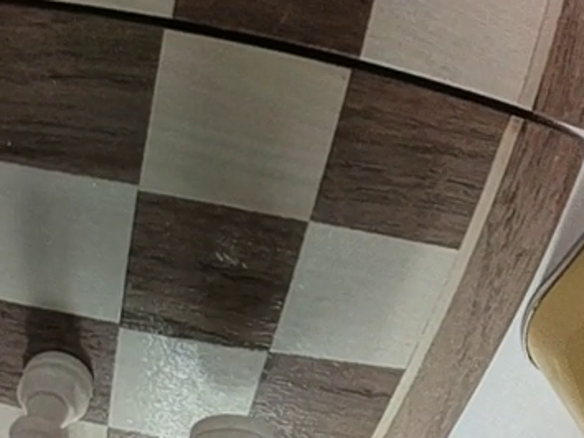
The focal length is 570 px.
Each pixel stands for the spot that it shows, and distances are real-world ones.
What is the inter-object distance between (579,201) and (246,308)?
91 millimetres

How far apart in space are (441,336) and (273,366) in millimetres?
36

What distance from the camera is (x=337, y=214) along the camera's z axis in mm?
102

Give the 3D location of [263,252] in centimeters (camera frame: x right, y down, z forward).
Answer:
(-0.5, 0.6, 10.4)

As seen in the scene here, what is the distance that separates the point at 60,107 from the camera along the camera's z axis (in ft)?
0.288

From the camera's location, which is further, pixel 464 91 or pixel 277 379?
pixel 277 379

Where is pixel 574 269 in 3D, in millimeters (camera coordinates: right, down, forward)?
(76, 13, 139)

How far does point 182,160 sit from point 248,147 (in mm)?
11

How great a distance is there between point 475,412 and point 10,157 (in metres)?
0.147

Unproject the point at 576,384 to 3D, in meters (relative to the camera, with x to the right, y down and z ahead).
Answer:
(0.070, 0.039, 0.123)

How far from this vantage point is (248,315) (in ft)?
0.358

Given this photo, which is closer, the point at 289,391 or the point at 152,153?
the point at 152,153

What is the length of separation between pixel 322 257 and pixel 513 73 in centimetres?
4.9

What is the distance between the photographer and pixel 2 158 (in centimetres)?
9.0

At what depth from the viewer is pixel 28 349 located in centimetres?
10.8

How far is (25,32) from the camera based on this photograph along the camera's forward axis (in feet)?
0.268

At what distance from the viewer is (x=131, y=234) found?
0.099 metres

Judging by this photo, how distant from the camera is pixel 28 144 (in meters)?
0.090

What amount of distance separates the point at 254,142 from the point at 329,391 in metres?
0.058

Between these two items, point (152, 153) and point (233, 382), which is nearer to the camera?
point (152, 153)

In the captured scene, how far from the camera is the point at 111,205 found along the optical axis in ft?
0.316
